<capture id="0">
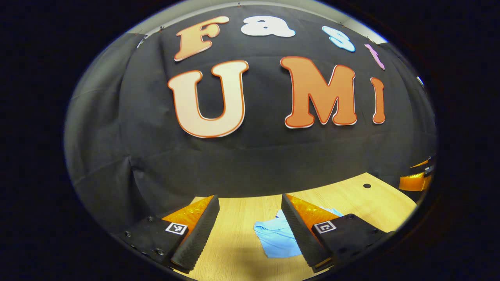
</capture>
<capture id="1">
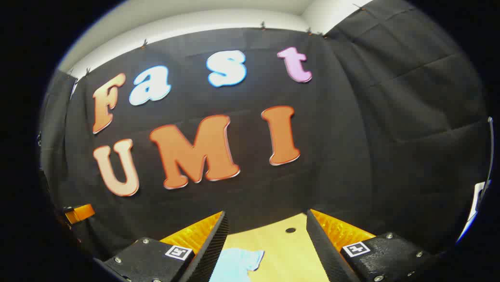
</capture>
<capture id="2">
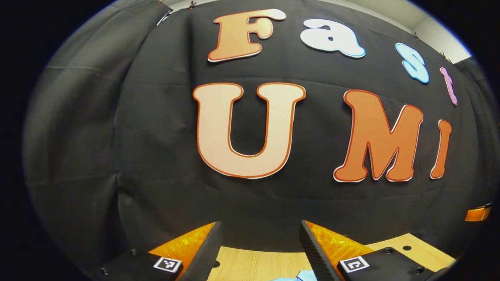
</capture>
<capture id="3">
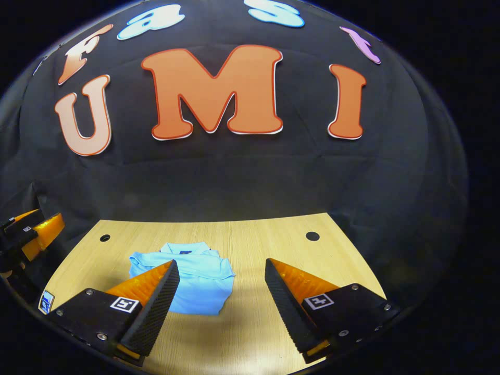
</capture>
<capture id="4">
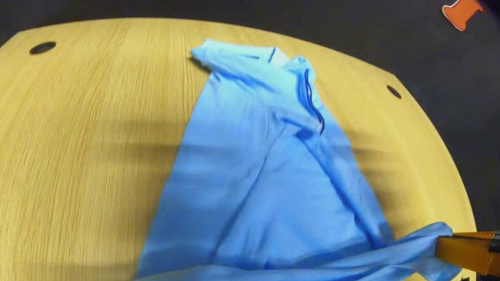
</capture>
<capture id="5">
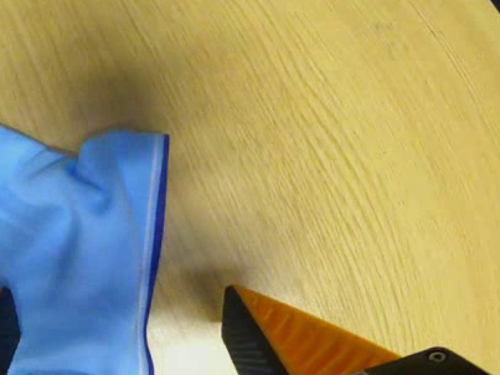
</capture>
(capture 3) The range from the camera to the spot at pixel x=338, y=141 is 48.2 centimetres.
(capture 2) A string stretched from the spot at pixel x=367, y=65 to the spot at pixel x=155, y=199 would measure 95.3 centimetres.
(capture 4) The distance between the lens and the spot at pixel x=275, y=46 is 52.0 centimetres.
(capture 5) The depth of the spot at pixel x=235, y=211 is 15.3 centimetres.
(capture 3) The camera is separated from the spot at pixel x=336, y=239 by 54.8 centimetres.
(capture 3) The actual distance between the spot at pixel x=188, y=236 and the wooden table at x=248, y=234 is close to 22.5 centimetres.
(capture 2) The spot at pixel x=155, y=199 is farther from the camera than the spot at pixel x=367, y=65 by 10.6 centimetres.
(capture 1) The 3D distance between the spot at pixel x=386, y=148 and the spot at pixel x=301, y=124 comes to 47.2 centimetres.
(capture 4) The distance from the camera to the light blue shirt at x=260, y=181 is 25.5 centimetres.
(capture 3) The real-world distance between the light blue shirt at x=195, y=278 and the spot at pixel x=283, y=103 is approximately 59.0 centimetres.
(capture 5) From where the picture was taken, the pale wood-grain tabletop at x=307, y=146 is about 16.7 centimetres away.
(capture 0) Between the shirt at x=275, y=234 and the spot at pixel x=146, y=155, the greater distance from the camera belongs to the spot at pixel x=146, y=155.
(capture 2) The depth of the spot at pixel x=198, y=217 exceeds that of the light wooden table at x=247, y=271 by 16.2 centimetres.
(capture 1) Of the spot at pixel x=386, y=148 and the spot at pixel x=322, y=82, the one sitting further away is the spot at pixel x=322, y=82.
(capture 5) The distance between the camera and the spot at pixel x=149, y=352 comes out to 13.8 centimetres.
